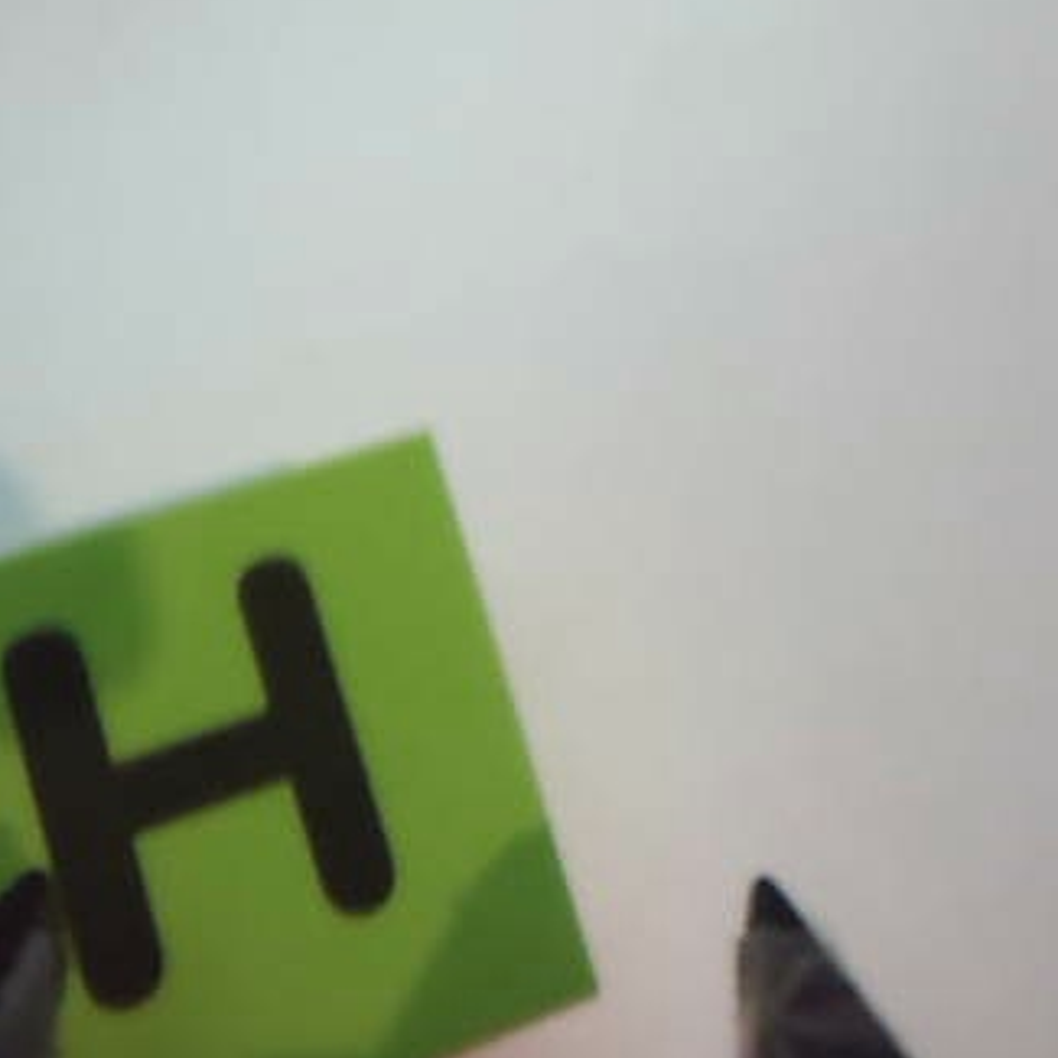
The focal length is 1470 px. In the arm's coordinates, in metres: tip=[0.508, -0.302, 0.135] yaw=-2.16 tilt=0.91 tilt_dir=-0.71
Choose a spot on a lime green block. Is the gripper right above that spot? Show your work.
Lime green block: pixel (226, 747)
Spot straight below the gripper: (368, 937)
Gap right in the picture ≈ -0.013 m
Gap up in the picture ≈ 0.014 m
Picture right, in the arm's axes = (cos(yaw), sin(yaw)) = (cos(-2.16), sin(-2.16)) = (-0.556, -0.831)
Picture up, in the arm's axes = (-sin(yaw), cos(yaw)) = (0.831, -0.556)
Move = gap right * picture right + gap up * picture up = -0.013 * (-0.556, -0.831) + 0.014 * (0.831, -0.556) = (0.019, 0.003) m
Goal = tip + move = (0.508, -0.302) + (0.019, 0.003) = (0.527, -0.299) m
Length of the move = sqrt(0.019^2 + 0.003^2) = 0.019 m
Lined up (within 0.02 m)? 0.019 < 0.02, so yes
